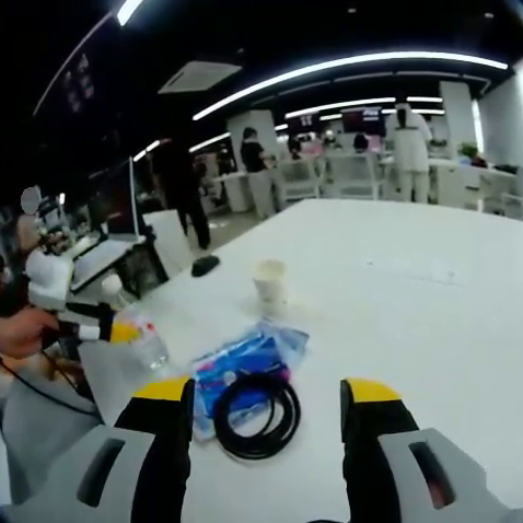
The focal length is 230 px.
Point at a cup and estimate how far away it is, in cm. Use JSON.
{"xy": [268, 274], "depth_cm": 41.3}
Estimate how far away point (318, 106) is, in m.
4.24
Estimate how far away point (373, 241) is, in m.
0.60
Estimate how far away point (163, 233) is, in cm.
188.6
